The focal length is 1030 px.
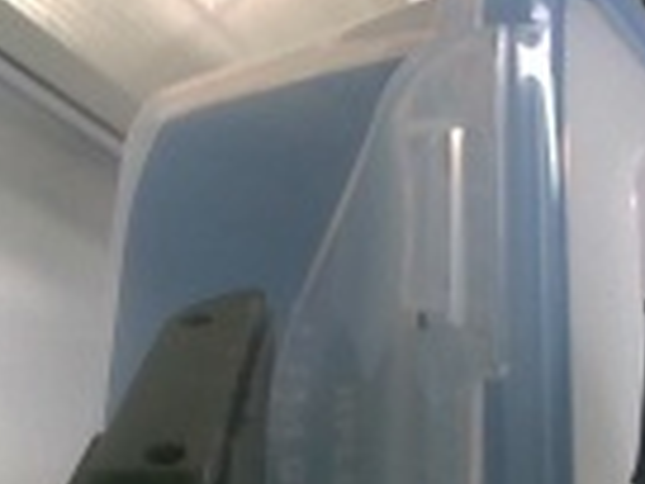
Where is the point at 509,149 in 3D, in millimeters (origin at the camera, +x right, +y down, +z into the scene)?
(18, -9, 98)

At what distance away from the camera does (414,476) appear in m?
0.090

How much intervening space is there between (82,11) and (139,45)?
0.049 feet

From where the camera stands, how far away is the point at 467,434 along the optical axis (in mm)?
89

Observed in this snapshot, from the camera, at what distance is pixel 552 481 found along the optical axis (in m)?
0.088

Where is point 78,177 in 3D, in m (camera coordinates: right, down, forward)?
(-0.045, -0.012, 0.194)

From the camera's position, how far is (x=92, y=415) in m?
0.169

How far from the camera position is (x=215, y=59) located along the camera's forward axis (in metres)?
0.233

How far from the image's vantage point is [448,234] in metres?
0.097

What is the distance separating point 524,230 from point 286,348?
0.028 m

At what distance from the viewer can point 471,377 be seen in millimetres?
91

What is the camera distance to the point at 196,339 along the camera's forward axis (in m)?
0.095

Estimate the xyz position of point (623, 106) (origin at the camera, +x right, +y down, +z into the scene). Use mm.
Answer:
(49, -22, 165)

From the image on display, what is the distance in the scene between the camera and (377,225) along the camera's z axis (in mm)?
103
